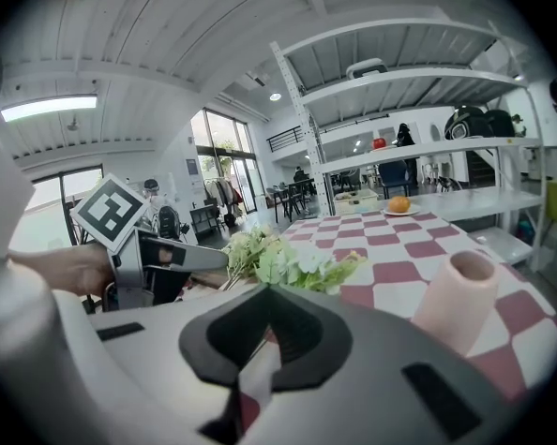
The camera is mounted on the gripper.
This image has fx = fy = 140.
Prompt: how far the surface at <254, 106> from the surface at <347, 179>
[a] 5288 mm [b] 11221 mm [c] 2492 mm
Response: a

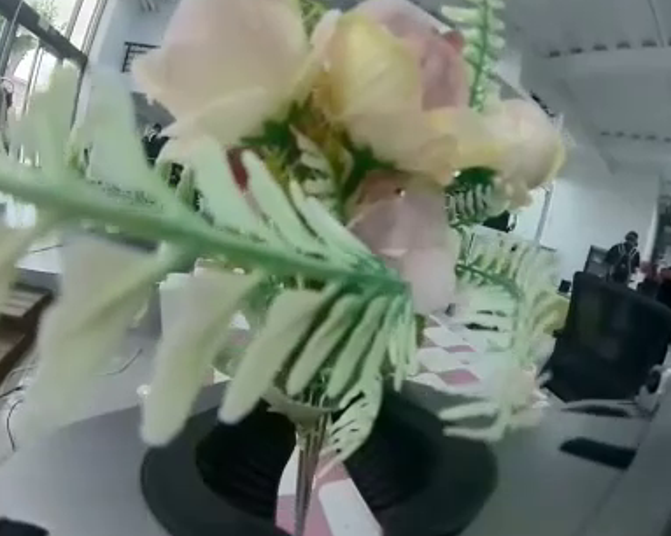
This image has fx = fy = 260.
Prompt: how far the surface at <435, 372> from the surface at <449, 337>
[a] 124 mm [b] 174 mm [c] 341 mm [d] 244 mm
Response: b

